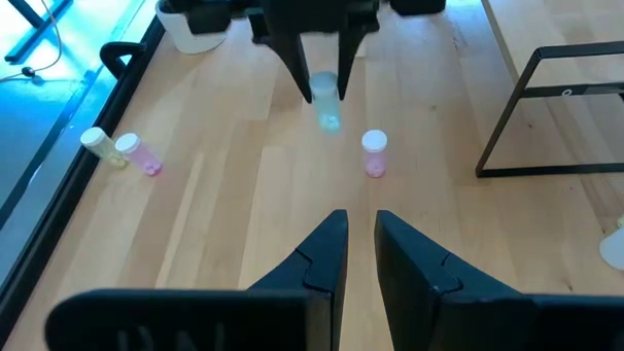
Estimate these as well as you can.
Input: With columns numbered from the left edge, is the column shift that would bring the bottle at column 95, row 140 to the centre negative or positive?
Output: positive
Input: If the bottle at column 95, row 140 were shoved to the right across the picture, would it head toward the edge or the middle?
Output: the middle
